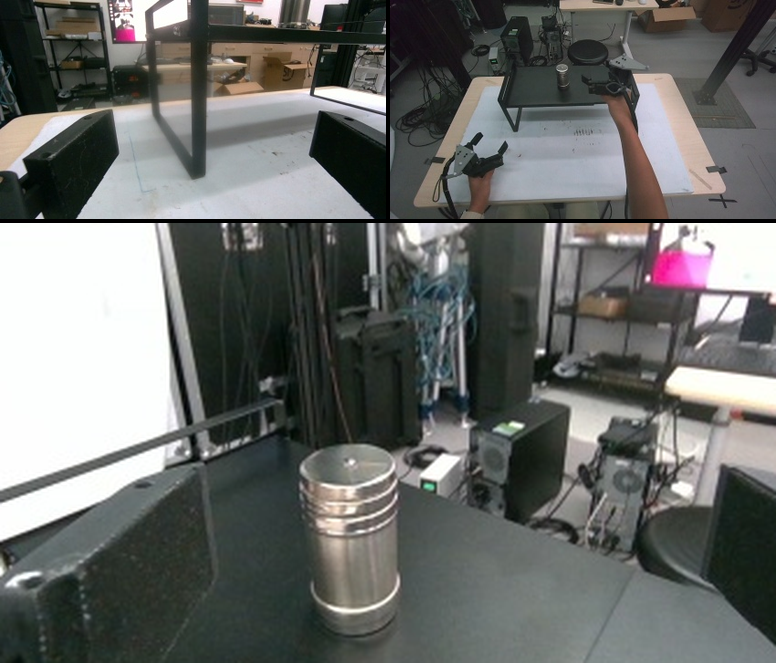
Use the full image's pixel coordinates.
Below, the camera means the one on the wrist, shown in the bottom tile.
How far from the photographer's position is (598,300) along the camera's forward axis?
9.055 ft

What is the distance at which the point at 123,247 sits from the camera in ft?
5.242

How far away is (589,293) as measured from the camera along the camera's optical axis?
9.495ft

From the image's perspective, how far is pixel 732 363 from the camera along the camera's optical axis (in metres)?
1.177

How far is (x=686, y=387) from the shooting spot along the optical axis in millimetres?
1090

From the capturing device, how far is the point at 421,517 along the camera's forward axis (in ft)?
1.047

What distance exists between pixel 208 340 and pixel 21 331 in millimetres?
573

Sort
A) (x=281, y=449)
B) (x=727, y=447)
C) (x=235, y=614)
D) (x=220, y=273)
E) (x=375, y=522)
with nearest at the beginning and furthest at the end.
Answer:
(x=375, y=522) → (x=235, y=614) → (x=281, y=449) → (x=727, y=447) → (x=220, y=273)

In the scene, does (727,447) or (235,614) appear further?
(727,447)

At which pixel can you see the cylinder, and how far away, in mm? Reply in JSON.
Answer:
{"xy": [354, 536], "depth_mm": 207}

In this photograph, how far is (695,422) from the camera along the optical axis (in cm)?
253.2

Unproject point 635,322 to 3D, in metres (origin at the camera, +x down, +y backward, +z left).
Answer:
(-0.654, -2.674, -1.342)

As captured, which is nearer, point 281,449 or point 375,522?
point 375,522

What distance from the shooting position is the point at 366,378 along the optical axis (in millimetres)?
2027

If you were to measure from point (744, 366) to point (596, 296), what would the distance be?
5.896ft

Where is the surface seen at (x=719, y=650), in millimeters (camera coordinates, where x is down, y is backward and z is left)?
(92, -214, -147)

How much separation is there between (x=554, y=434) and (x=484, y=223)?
108.3 cm

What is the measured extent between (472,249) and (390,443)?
98.3 cm
